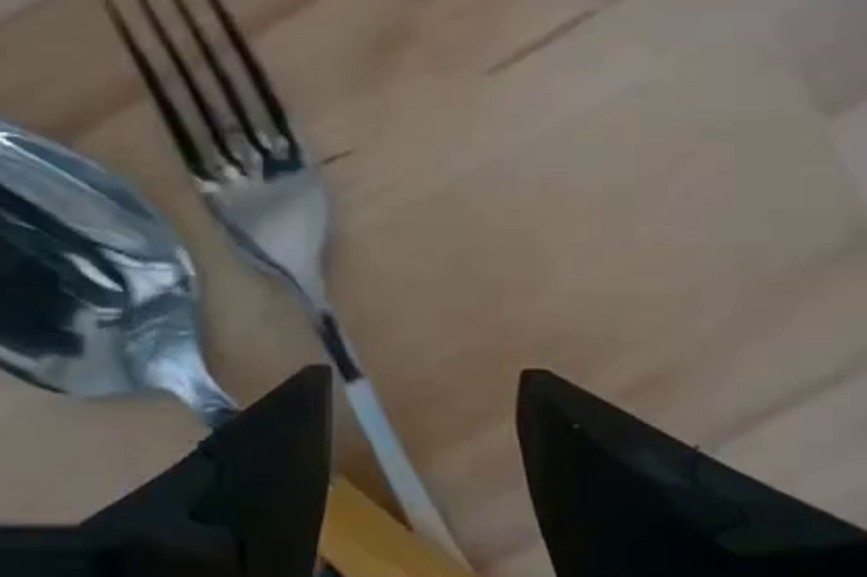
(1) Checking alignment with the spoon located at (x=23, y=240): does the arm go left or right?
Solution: Left, judging by the image.
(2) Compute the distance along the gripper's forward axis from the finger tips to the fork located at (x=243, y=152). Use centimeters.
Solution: About 2.9 cm, forward only.
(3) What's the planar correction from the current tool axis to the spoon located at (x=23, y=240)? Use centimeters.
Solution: Shift 7.2 cm left and 2.4 cm up.
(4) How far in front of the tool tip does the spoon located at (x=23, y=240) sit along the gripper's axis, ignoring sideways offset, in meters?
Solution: The spoon located at (x=23, y=240): 0.016 m.
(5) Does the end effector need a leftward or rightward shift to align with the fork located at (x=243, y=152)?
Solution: The answer is left.
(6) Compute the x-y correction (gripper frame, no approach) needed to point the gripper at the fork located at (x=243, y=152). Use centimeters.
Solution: Move 3.5 cm left and 3.7 cm up.
